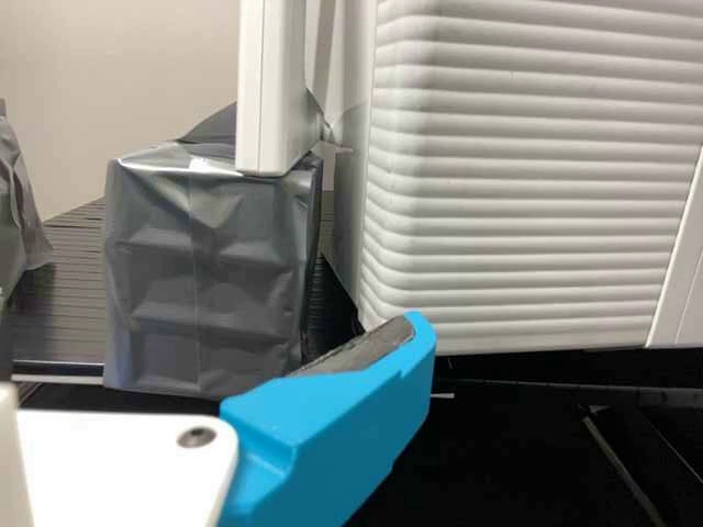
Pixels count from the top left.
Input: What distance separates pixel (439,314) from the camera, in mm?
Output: roughly 195 millimeters
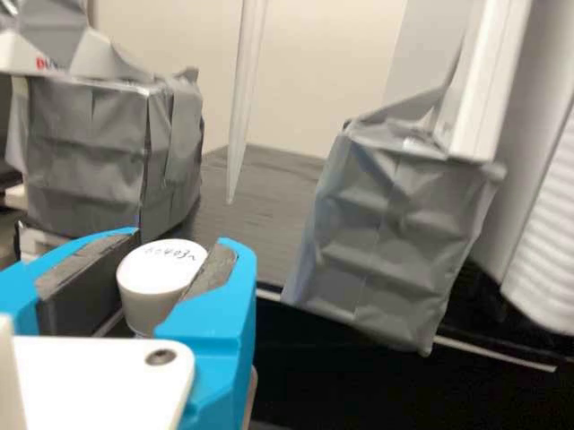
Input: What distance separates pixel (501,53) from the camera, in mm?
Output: roughly 180 millimeters
